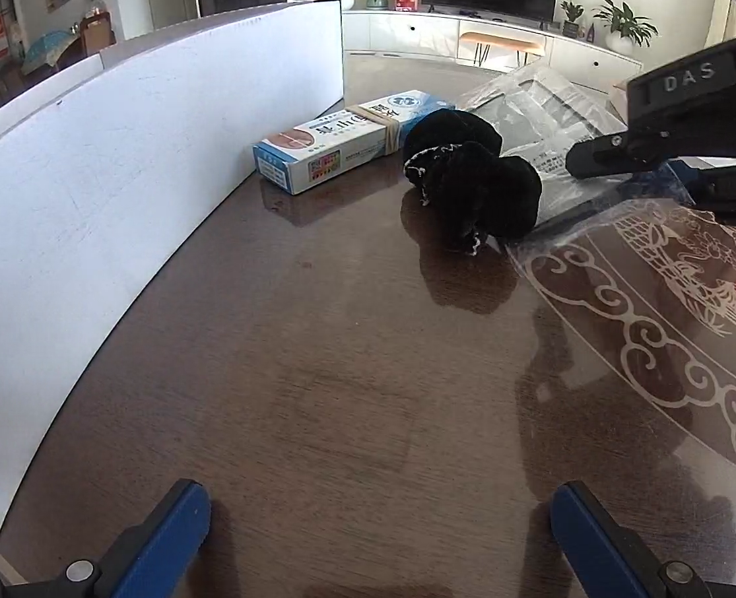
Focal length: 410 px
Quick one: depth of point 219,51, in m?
about 0.179 m
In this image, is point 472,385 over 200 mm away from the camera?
no
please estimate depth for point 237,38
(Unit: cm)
about 18.9 cm
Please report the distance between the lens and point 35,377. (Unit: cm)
about 11.5 cm
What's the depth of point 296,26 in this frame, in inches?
about 9.5 in
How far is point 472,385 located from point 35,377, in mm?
about 165 mm
